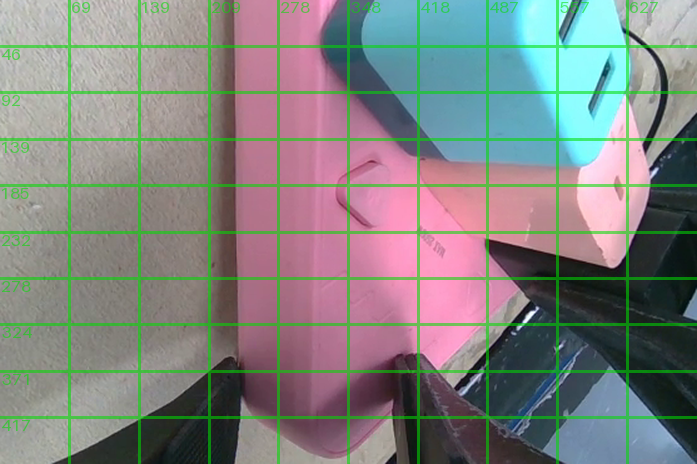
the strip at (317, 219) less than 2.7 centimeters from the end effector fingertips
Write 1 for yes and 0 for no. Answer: 0
